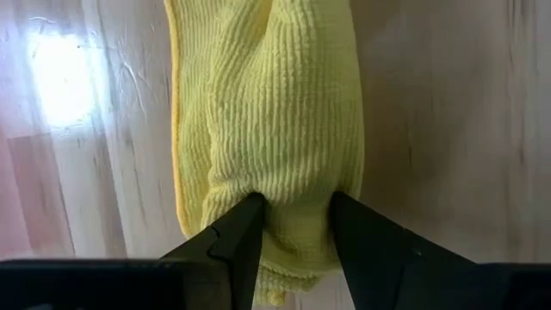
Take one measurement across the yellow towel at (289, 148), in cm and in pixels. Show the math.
Actual size ≈ 7.6 cm
Endpoints: (173, 154), (363, 145)
Apparent size = √((363 − 173)² + (154 − 145)²) = 190 px
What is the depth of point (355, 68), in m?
0.09
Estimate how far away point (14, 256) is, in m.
0.18
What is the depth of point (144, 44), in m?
0.12
